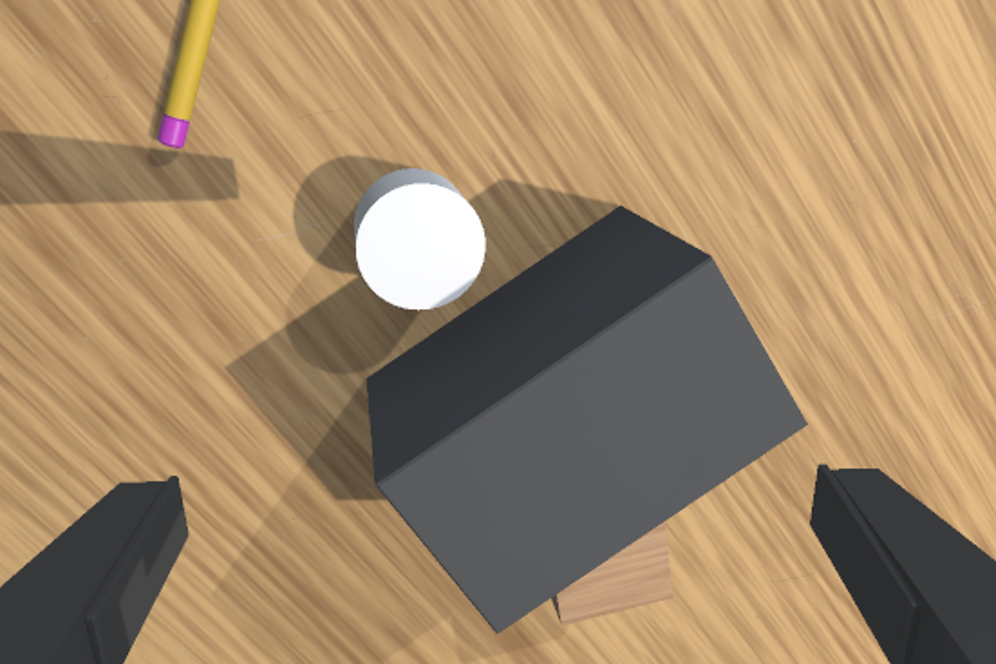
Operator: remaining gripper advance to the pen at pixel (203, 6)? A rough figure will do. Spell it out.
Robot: Six inches.
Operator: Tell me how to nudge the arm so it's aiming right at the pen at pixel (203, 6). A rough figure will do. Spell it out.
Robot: Four inches to the left; three inches up.
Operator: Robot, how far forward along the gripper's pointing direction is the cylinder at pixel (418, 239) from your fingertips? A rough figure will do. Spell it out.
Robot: Five inches.
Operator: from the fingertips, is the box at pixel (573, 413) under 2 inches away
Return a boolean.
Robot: False
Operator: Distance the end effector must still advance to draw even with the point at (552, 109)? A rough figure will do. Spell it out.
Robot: Seven inches.
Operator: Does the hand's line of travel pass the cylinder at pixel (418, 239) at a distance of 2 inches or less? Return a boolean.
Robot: True
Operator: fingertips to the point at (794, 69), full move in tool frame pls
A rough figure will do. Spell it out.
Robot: Five inches to the right; two inches up; eight inches forward.
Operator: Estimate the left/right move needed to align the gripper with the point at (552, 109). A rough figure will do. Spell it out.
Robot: One inch to the right.
